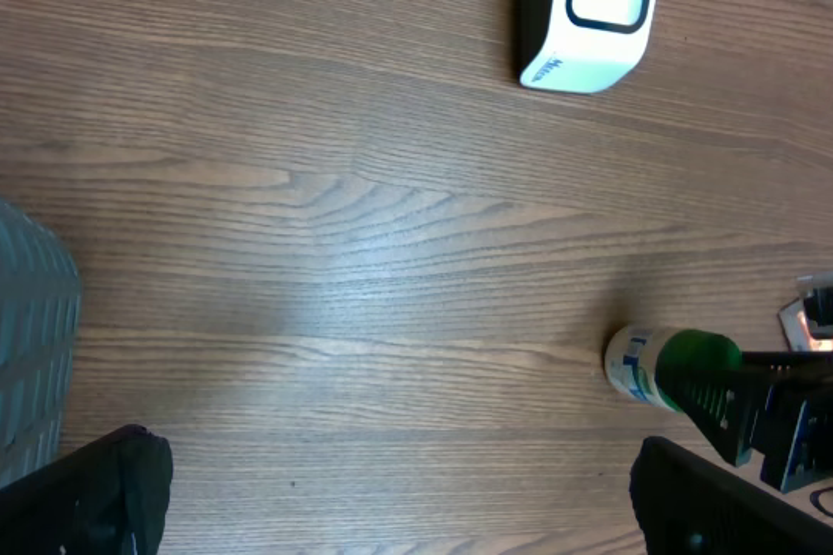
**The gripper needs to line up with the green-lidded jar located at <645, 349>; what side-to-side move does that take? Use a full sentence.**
Relative to the jaws, the side-to-side position of the green-lidded jar located at <645, 349> is 8 inches to the right.

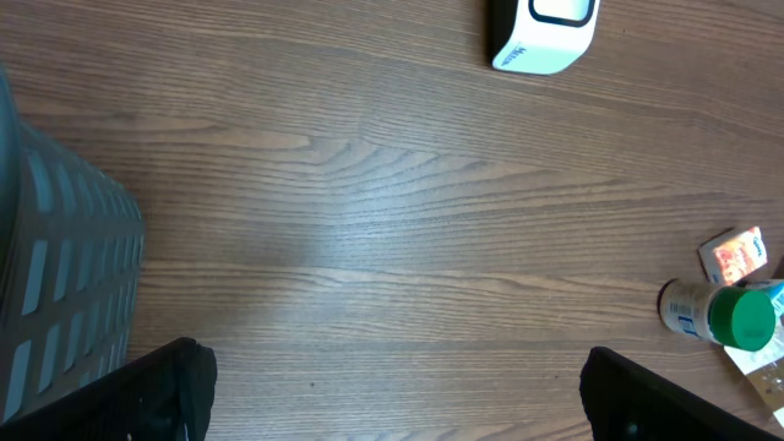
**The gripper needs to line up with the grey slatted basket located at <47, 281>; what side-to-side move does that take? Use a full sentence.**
Relative to the jaws, the side-to-side position of the grey slatted basket located at <47, 281> is 5 inches to the left.

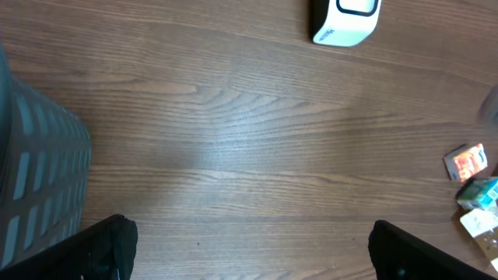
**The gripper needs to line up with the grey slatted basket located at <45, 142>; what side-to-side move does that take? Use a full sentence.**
Relative to the jaws, the side-to-side position of the grey slatted basket located at <45, 142> is 6 inches to the left.

